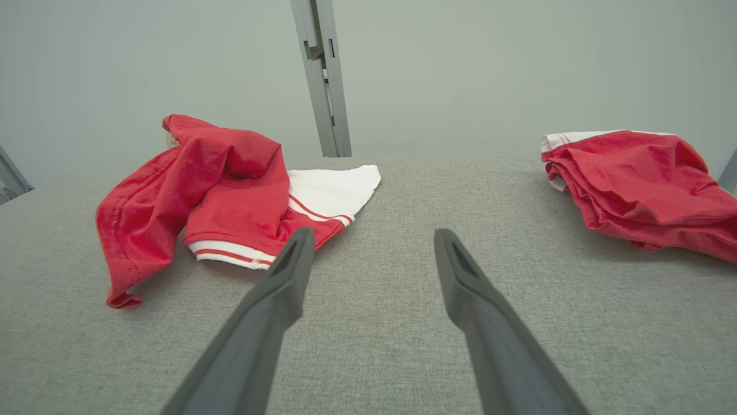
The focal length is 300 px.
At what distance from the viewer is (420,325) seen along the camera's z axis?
20.0 centimetres

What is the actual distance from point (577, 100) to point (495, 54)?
0.21 metres

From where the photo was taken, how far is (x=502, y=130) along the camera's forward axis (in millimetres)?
702

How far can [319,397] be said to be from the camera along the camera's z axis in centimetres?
17.0

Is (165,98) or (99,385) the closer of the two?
(99,385)

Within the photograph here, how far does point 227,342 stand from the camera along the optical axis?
0.210 feet

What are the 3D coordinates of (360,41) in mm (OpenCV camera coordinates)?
(-15, -342, 625)

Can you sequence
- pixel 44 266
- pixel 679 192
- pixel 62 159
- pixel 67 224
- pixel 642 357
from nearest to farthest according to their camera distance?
1. pixel 642 357
2. pixel 679 192
3. pixel 44 266
4. pixel 67 224
5. pixel 62 159

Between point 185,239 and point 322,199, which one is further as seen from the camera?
point 322,199

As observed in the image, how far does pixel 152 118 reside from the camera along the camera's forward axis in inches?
29.47

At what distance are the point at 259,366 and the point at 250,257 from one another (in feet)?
0.58

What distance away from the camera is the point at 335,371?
0.18 metres

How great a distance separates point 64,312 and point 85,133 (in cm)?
80.8

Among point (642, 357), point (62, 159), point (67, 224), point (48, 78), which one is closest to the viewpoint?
point (642, 357)

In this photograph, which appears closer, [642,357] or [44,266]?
[642,357]

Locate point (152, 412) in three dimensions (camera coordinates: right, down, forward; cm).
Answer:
(-12.9, 12.2, 17.1)

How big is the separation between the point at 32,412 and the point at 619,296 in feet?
1.30

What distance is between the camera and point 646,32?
572 millimetres

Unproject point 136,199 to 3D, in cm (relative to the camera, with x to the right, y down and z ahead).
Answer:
(-20.1, -0.7, 25.5)

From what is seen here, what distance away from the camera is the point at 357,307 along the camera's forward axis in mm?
215

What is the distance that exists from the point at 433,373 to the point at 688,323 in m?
0.17

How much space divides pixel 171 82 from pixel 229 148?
58.9 cm

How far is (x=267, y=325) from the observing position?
0.07 m
